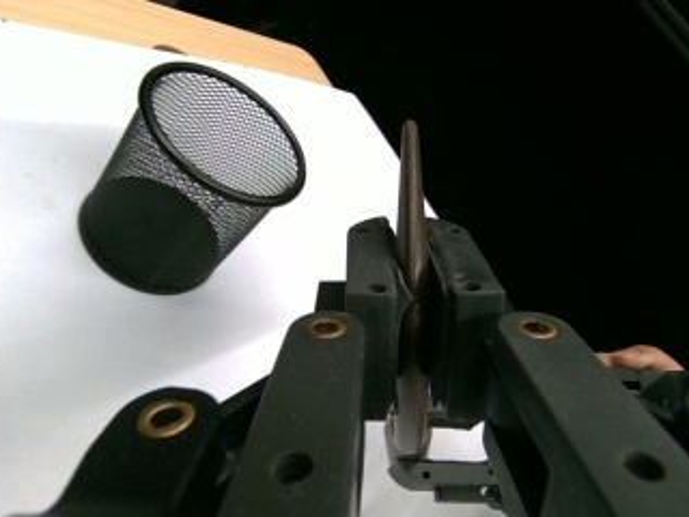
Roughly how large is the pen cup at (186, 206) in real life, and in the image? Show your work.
Actual size ≈ 12.9 cm
Edge pixels: (145, 291), (245, 86)
Apparent size = √((245 − 145)² + (291 − 86)²) = 228 px
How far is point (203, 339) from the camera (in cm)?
27.6
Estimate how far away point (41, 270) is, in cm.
23.4
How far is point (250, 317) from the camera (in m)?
0.308
